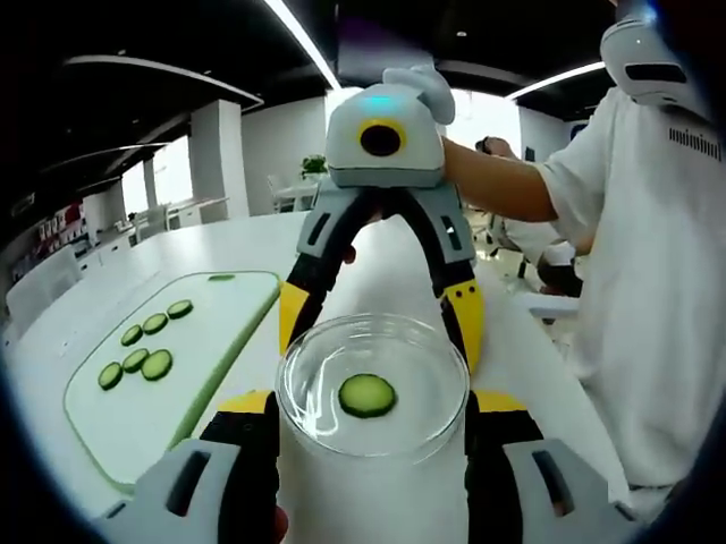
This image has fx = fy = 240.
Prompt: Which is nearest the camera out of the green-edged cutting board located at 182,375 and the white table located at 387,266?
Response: The green-edged cutting board is nearer.

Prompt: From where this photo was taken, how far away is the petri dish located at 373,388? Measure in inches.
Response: That's 4.9 in.

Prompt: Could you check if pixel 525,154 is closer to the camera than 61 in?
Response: no

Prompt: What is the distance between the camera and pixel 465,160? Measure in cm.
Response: Estimated at 21.9 cm.

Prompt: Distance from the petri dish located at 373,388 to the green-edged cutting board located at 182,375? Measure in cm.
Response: approx 13.6 cm

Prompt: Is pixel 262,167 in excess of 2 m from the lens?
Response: yes

